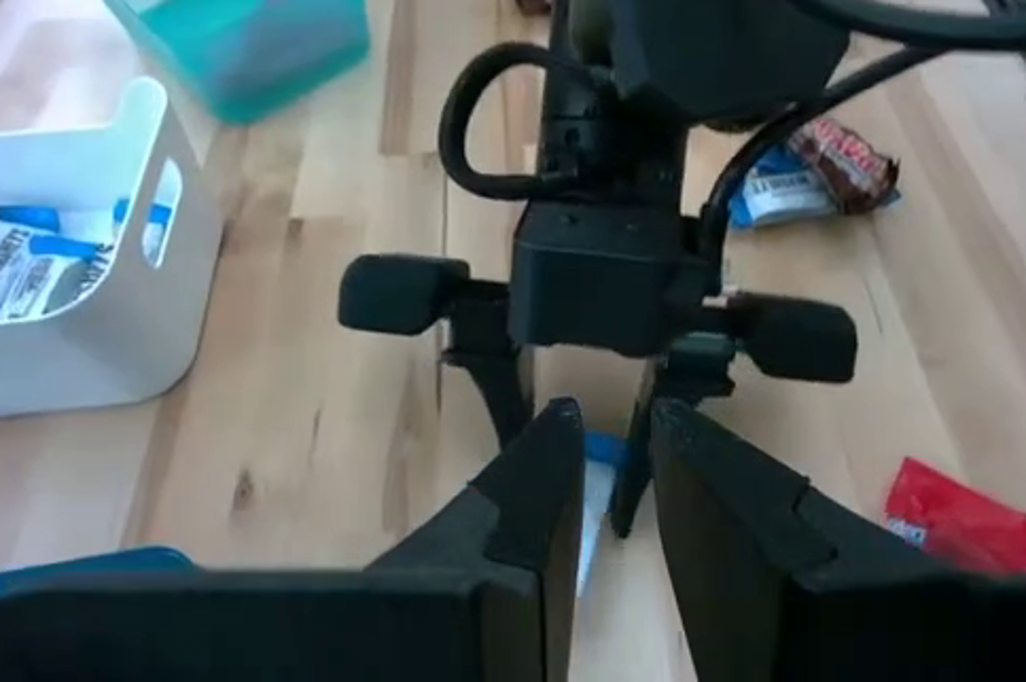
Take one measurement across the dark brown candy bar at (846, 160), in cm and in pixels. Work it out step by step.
True size: about 2.8 cm
Endpoints: (824, 179), (868, 143)
Apparent size = sqrt((868 - 824)^2 + (179 - 143)^2) = 57 px
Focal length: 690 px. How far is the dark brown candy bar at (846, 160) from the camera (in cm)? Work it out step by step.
Depth = focal length * true size / apparent size = 690 * 2.8 / 57 = 33.9 cm
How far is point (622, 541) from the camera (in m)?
0.275
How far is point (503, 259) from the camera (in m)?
0.358
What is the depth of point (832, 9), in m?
0.141
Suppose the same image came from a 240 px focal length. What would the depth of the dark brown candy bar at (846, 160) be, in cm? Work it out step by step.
Depth = focal length * true size / apparent size = 240 * 2.8 / 57 = 11.8 cm
